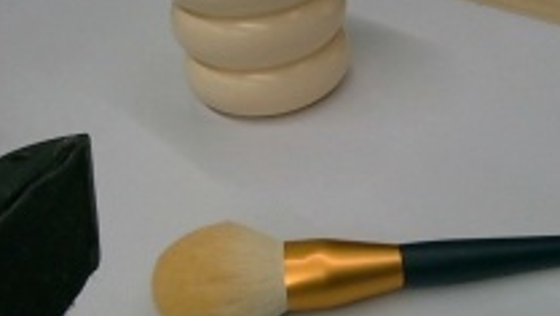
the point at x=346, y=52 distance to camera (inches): 14
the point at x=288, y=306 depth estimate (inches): 9
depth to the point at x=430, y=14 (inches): 16
